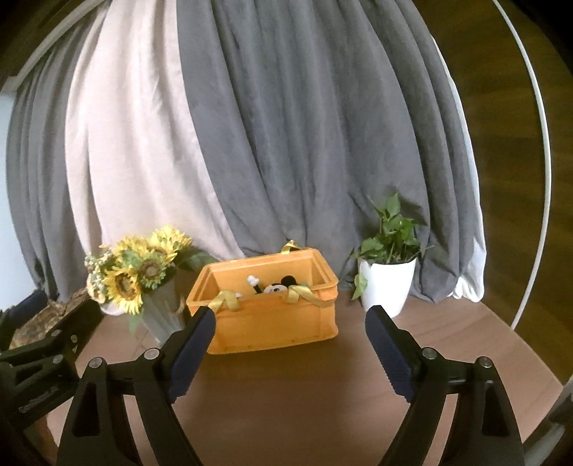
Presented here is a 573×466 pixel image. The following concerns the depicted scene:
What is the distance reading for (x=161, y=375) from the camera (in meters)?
0.06

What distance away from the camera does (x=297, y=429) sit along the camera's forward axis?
253 millimetres

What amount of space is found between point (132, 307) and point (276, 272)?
1.151 ft

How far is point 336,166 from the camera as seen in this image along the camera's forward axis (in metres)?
0.45

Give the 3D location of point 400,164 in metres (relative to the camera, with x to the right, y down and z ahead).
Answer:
(0.250, -0.187, 0.434)

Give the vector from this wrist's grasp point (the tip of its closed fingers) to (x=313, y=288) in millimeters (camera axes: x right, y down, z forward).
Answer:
(39, 37, 254)

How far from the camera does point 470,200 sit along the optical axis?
15.01 inches

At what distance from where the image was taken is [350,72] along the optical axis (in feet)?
1.31

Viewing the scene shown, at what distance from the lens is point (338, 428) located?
24.5 cm

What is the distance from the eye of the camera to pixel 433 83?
0.31m

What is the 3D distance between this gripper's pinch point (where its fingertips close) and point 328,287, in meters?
0.27

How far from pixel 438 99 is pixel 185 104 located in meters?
0.63

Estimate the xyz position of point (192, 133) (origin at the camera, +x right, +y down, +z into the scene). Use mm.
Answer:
(-259, -298, 491)

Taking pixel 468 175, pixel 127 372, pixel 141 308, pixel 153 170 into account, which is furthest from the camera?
pixel 153 170

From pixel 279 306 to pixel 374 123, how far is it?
44.3cm

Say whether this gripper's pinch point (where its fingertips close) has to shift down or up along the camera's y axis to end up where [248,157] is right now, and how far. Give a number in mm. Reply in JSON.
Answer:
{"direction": "up", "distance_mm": 230}

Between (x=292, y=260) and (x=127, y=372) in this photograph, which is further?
(x=292, y=260)

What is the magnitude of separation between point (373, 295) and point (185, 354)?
0.45 metres

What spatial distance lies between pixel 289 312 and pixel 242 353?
0.482 ft

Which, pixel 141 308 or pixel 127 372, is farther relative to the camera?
pixel 141 308

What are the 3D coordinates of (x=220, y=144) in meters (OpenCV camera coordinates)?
(-0.160, -0.234, 0.454)

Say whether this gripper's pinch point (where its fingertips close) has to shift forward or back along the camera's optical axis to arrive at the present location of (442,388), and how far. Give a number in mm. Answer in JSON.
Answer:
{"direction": "back", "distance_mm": 82}

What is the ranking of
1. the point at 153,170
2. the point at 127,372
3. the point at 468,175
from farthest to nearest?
the point at 153,170, the point at 468,175, the point at 127,372

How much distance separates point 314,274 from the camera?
1.757 ft

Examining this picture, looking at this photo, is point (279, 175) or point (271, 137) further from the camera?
point (279, 175)

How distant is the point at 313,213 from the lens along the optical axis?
1.667 ft

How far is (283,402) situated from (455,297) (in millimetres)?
515
